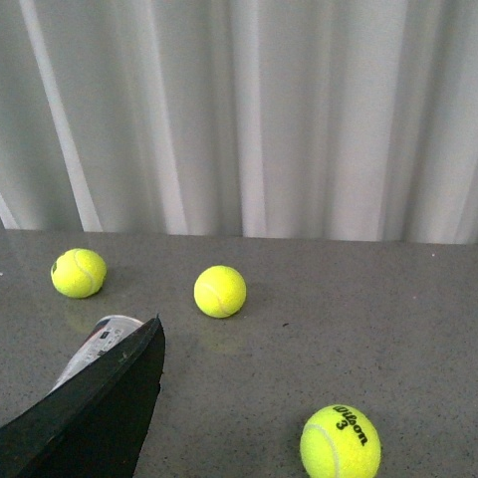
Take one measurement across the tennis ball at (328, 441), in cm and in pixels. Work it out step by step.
Real size ~ 6.7 cm
Edge pixels: (300, 441), (379, 441)
Apparent size = 379 - 300 = 79 px
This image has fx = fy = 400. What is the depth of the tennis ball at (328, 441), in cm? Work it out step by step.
Depth = focal length * real size / apparent size = 400 * 6.7 / 79 = 33.9 cm
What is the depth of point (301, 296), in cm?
56.5
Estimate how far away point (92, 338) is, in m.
0.39
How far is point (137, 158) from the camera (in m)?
0.68
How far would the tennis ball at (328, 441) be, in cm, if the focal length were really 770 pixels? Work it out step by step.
Depth = focal length * real size / apparent size = 770 * 6.7 / 79 = 65.3 cm
